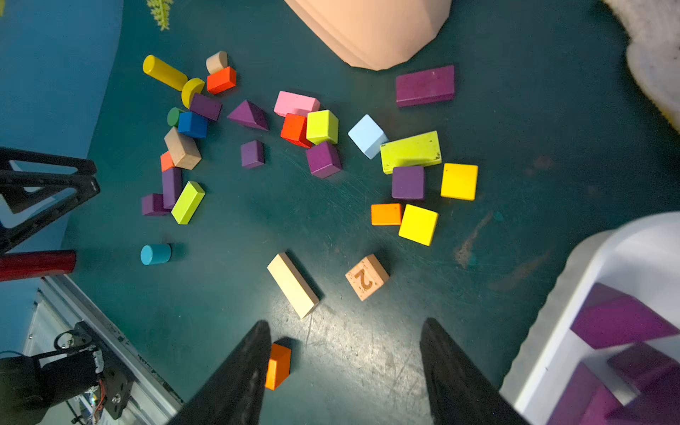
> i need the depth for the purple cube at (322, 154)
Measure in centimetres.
27.6cm
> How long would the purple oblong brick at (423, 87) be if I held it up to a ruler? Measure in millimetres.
58mm
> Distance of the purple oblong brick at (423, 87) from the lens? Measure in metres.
0.253m
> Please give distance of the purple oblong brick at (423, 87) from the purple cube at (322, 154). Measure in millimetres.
127mm
